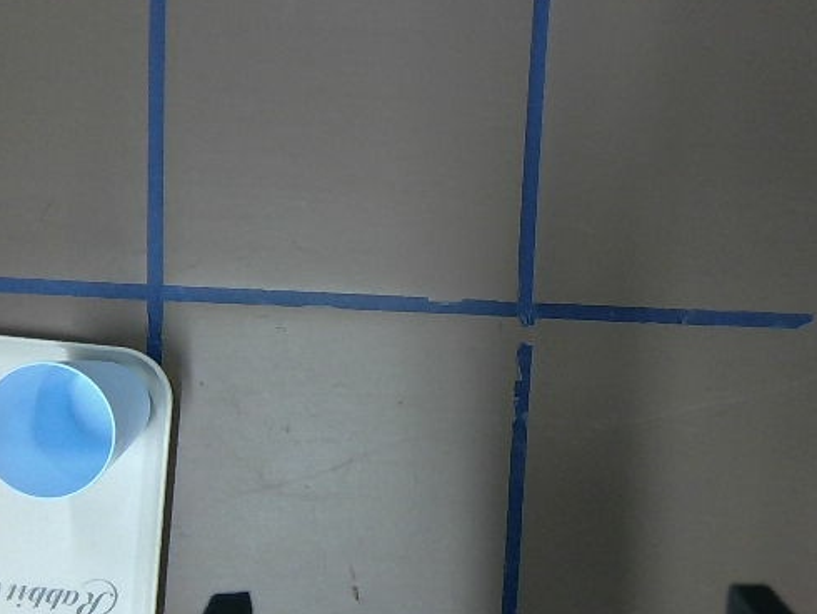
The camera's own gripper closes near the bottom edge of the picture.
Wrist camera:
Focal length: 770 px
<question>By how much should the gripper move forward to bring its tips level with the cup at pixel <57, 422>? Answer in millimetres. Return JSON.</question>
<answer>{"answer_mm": 320}</answer>
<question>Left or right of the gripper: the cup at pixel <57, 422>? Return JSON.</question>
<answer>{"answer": "left"}</answer>
